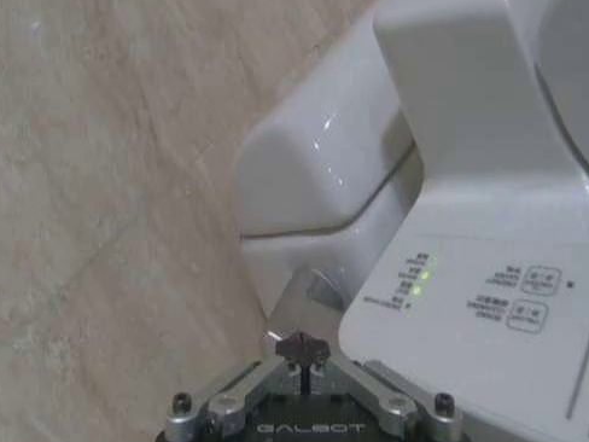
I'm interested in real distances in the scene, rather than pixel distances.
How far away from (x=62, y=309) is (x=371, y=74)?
0.945 ft

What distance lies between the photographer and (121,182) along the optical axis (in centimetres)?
35.4

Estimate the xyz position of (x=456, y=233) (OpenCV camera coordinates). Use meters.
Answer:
(0.084, 0.005, 0.204)

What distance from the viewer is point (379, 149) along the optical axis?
0.270 m

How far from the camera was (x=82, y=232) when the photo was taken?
0.336 metres

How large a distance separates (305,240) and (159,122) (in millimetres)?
182

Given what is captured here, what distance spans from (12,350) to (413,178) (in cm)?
32.6

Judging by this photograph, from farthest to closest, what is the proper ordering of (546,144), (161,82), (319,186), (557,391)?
1. (161,82)
2. (319,186)
3. (546,144)
4. (557,391)

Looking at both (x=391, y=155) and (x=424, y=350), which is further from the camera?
(x=391, y=155)

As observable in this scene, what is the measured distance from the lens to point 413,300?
0.190m

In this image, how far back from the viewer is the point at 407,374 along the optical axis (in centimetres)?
16.7

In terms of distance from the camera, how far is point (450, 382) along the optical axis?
154mm

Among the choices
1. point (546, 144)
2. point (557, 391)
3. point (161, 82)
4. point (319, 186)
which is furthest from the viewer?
point (161, 82)

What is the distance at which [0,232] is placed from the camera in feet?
1.003

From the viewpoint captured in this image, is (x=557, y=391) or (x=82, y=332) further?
(x=82, y=332)

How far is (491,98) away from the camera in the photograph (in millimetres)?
188

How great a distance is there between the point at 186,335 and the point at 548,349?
0.312 metres

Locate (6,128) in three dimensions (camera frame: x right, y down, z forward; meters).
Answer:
(-0.233, -0.056, 0.311)

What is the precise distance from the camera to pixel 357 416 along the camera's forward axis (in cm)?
12.9

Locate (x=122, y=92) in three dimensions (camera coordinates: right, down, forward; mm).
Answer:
(-159, -89, 359)

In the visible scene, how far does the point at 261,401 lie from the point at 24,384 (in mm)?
275

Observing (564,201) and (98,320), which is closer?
(564,201)

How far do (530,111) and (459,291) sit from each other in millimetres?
69
